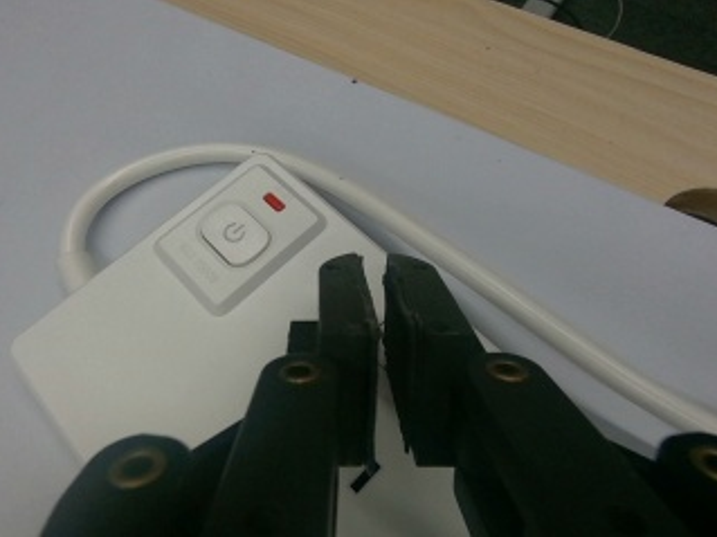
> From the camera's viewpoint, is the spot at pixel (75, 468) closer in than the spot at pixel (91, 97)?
yes
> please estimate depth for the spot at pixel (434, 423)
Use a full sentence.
The range from the camera to the spot at pixel (434, 423) is 7.8 centimetres.
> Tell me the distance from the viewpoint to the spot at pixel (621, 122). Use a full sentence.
The camera's distance to the spot at pixel (621, 122) comes out to 20.8 centimetres.
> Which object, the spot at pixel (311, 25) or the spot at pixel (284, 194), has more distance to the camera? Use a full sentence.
Of the pair the spot at pixel (311, 25) and the spot at pixel (284, 194), the one farther out is the spot at pixel (311, 25).
